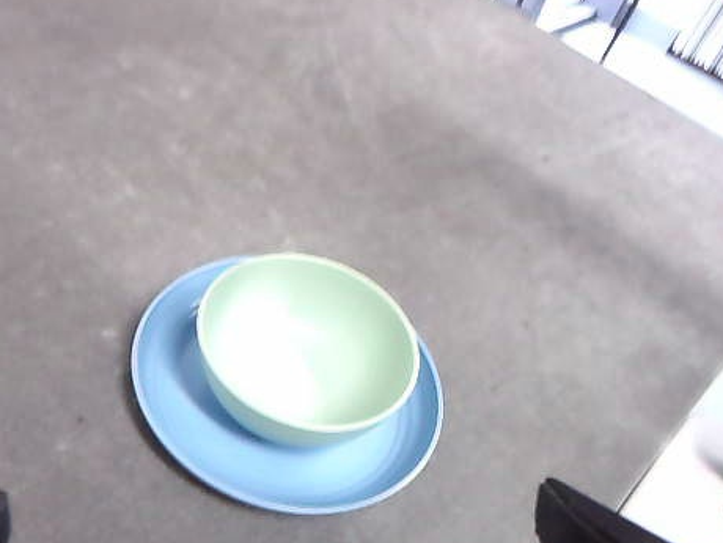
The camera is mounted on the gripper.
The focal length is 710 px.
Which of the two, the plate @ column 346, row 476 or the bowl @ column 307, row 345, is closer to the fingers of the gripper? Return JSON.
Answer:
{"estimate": "plate"}
